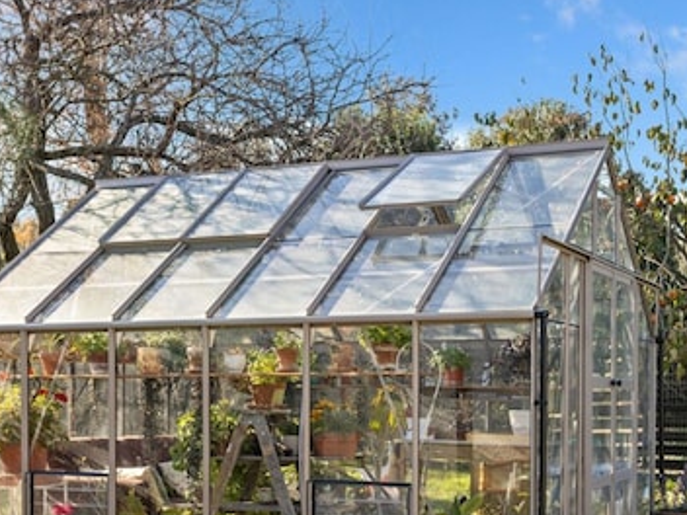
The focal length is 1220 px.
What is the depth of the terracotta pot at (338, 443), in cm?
694.9
